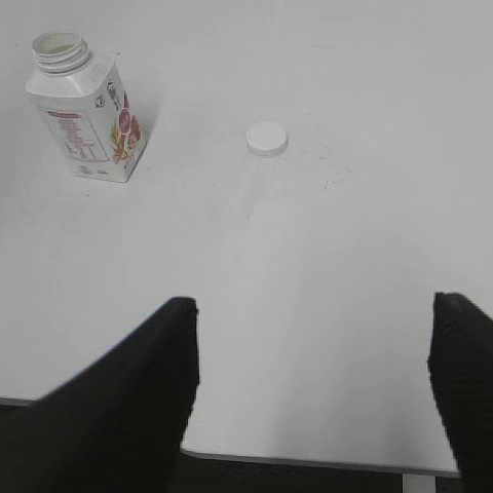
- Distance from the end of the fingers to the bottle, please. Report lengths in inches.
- 13.4 in
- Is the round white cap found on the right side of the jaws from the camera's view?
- No
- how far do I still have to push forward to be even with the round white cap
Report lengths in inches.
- 15.0 in
